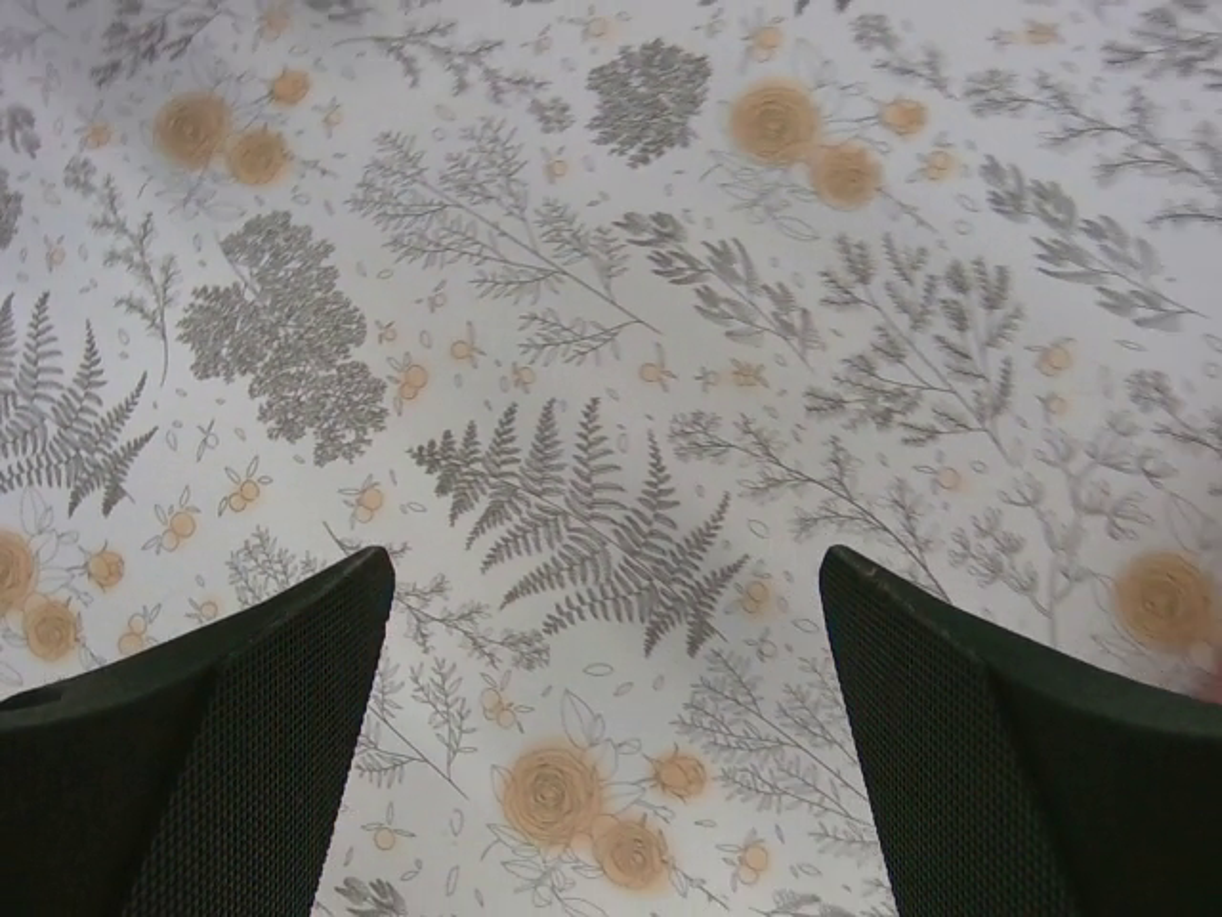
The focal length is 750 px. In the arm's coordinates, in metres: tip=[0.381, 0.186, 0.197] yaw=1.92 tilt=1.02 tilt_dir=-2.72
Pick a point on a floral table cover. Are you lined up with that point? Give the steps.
Floral table cover: pixel (608, 306)
Going straight down, the gripper lands at: (656, 571)
Gap right in the image ≈ -0.022 m
Gap up in the image ≈ 0.119 m
Image right, in the arm's axes = (cos(yaw), sin(yaw)) = (cos(1.92), sin(1.92)) = (-0.342, 0.940)
Image up, in the arm's axes = (-sin(yaw), cos(yaw)) = (-0.940, -0.342)
Move = gap right × image right + gap up × image up = -0.022 × (-0.342, 0.940) + 0.119 × (-0.940, -0.342) = (-0.104, -0.061) m
New position = tip + move = (0.381, 0.186) + (-0.104, -0.061) = (0.277, 0.125) m
Length of the move = √((-0.104)² + (-0.061)²) = 0.121 m
Lined up (within 0.02 m)? 0.121 ≥ 0.02, so no
